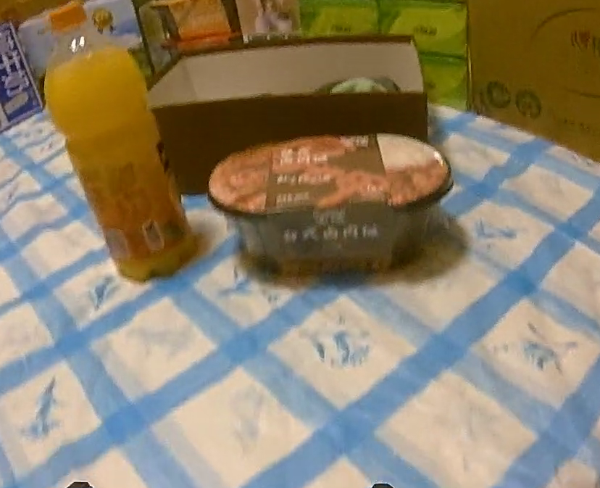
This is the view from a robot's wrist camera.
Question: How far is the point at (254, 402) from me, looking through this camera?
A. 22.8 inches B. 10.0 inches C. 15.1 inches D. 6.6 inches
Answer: C

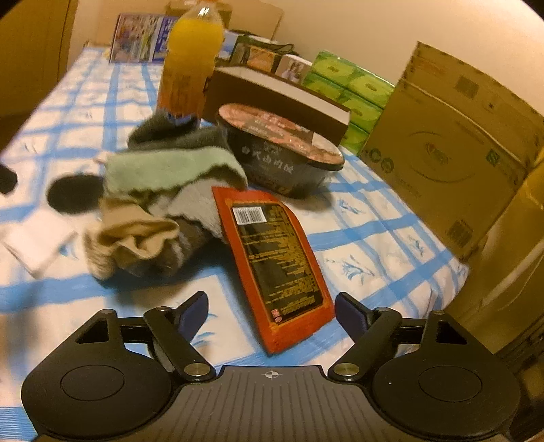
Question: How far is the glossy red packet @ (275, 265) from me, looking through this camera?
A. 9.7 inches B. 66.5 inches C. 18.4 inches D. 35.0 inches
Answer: A

